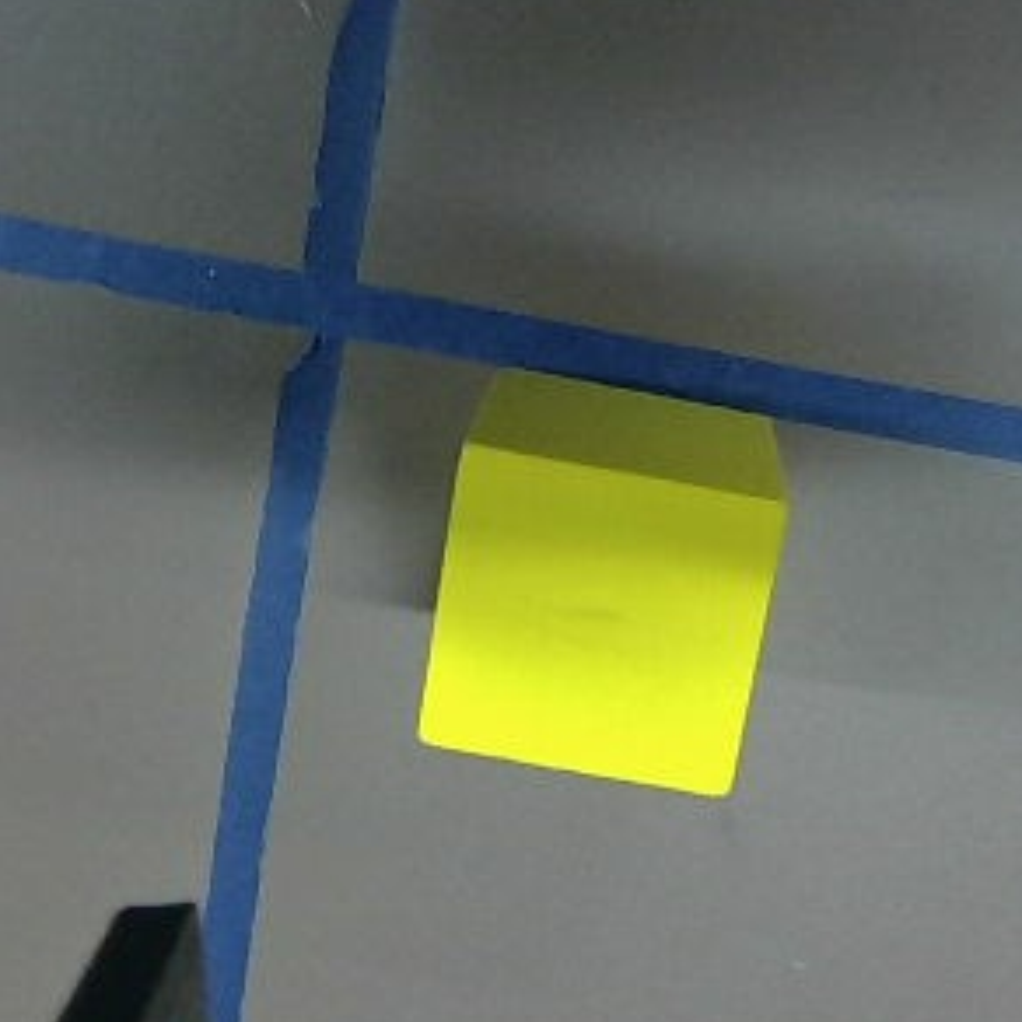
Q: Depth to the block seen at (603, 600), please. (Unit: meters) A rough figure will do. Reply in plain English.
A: The camera sees the block seen at (603, 600) at a depth of 0.24 m.
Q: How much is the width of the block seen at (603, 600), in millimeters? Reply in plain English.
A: For the block seen at (603, 600), the width is 48 mm.
